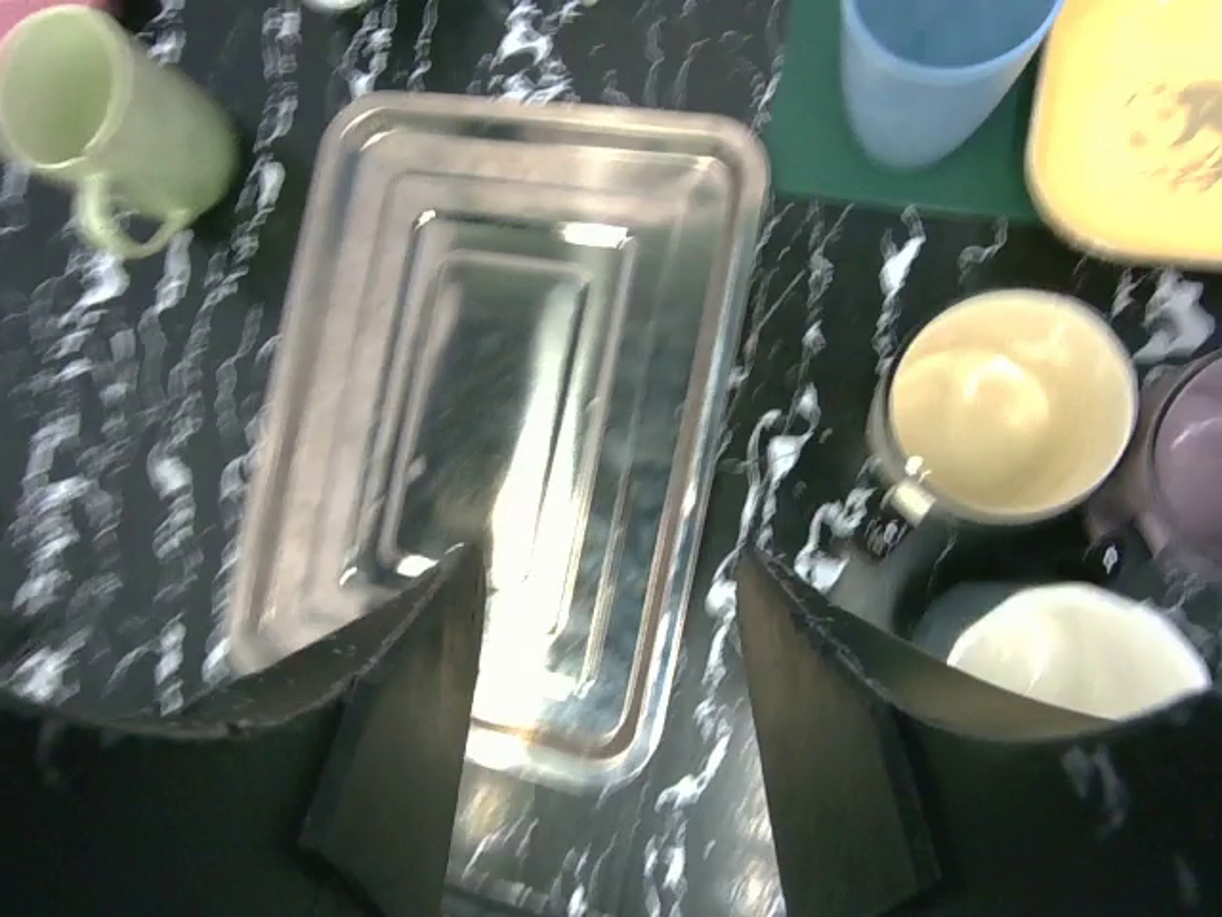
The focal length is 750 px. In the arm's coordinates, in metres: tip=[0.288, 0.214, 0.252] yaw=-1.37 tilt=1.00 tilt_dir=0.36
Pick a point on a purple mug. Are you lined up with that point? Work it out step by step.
Purple mug: pixel (1192, 449)
Going straight down, the gripper lands at: (729, 555)
Offset right in the image ≈ 0.174 m
Offset up in the image ≈ 0.036 m
Image right, in the arm's axes = (cos(yaw), sin(yaw)) = (cos(-1.37), sin(-1.37)) = (0.199, -0.980)
Image up, in the arm's axes = (-sin(yaw), cos(yaw)) = (0.980, 0.199)
Move = offset right × image right + offset up × image up = 0.174 × (0.199, -0.980) + 0.036 × (0.980, 0.199) = (0.070, -0.163) m
Goal = tip + move = (0.288, 0.214) + (0.070, -0.163) = (0.358, 0.051) m
Distance to move = √(0.070² + (-0.163)²) = 0.177 m
Lined up (within 0.02 m)? 0.177 ≥ 0.02, so no
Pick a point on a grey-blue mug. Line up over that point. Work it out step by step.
Grey-blue mug: pixel (1077, 650)
Going straight down, the gripper lands at: (729, 555)
Offset right in the image ≈ 0.122 m
Offset up in the image ≈ -0.031 m
Image right, in the arm's axes = (cos(yaw), sin(yaw)) = (cos(-1.37), sin(-1.37)) = (0.199, -0.980)
Image up, in the arm's axes = (-sin(yaw), cos(yaw)) = (0.980, 0.199)
Move = offset right × image right + offset up × image up = 0.122 × (0.199, -0.980) + (-0.031) × (0.980, 0.199) = (-0.006, -0.126) m
Goal = tip + move = (0.288, 0.214) + (-0.006, -0.126) = (0.282, 0.088) m
Distance to move = √((-0.006)² + (-0.126)²) = 0.126 m
Lined up already (within 0.02 m)? 0.126 ≥ 0.02, so no
